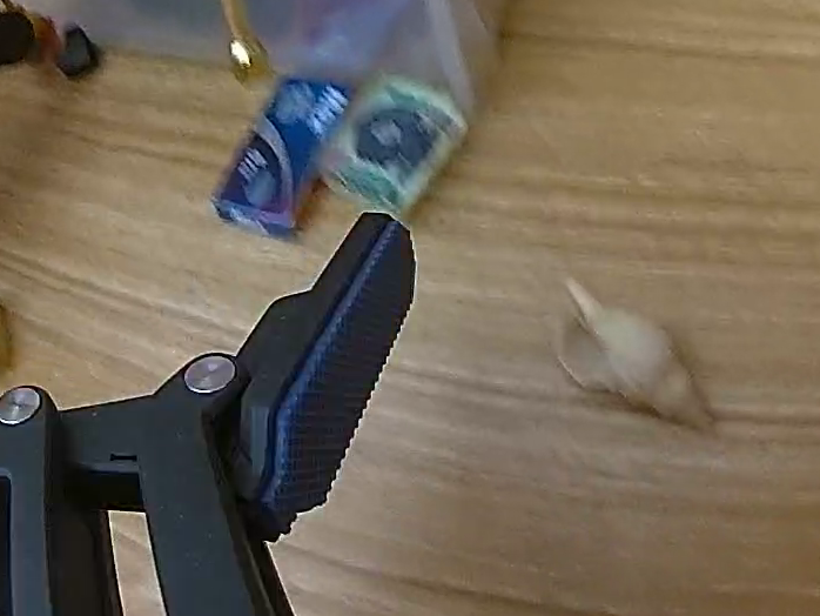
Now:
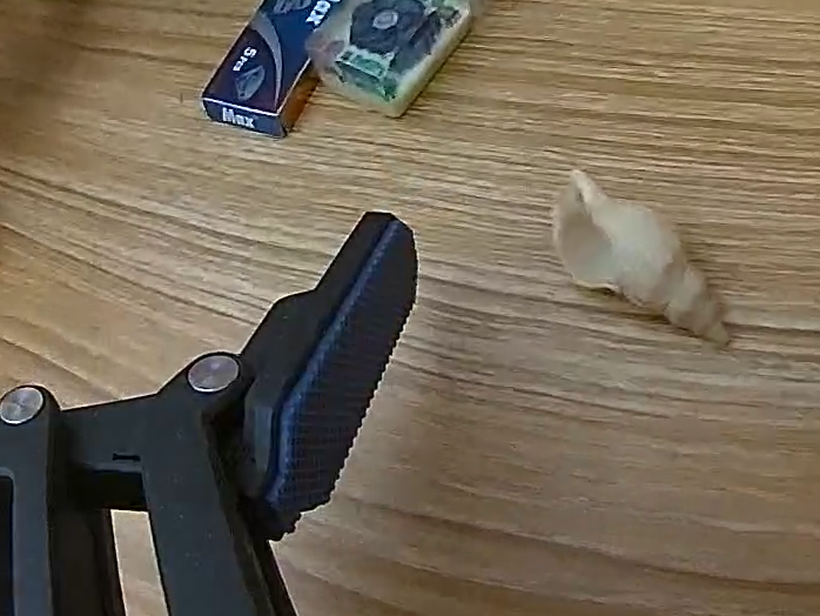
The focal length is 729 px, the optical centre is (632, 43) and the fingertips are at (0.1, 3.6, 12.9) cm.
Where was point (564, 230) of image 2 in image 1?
[563, 335]
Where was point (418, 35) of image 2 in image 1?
[418, 148]
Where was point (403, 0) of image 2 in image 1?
[402, 114]
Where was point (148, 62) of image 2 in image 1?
[155, 160]
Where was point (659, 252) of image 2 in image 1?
[650, 351]
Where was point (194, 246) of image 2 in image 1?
[216, 345]
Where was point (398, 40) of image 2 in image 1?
[400, 153]
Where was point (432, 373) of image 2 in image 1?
[449, 461]
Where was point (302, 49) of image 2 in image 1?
[308, 157]
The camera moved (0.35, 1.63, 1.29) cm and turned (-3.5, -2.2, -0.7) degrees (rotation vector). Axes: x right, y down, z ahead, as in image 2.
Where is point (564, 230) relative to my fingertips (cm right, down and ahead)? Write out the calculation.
In image 1: (563, 335)
Lens distortion: too large to triangulate
Depth by eye ≈ 13.4 cm
Right of the camera = (x − centre x) × depth ÷ focal length = (564 − 632) × 13.4 ÷ 729 = -1.2 cm
Down from the camera = (y − centre y) × depth ÷ focal length = (230 − 43) × 13.4 ÷ 729 = 3.4 cm
From the fingertips = (right, down, depth) − fingertips = (-1.2, 3.4, 13.4) − (0.1, 3.6, 12.9) = (-1.3, -0.2, 0.5) cm
Would the fingertips close on that exact spot? yes
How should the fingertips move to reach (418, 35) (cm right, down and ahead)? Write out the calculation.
In image 1: (418, 148)
Lens distortion: small
Without the rotation = (418, 148) rotated by (3.5, 2.2, 0.7) degrees = (448, 100)
Shift in y = 100 − 35 = 65 px
Pixels from centre = 100 − 43 = 57 px
Depth = (focal length × move down − pixels from centre × move ahead) ÷ shift = (729 × 1.63 − 57 × 1.29) ÷ 65 = (1188.27 − 73.53) ÷ 65 = 1114.74 ÷ 65 = 17.1 cm
Right of the camera ≈ -5.2 cm
Down from the camera ≈ -0.2 cm
From the fingertips = (right, down, depth) − fingertips = (-5.2, -0.2, 17.1) − (0.1, 3.6, 12.9) = (-5.3, -3.8, 4.2) cm
Would the fingertips close on that exact spot? no
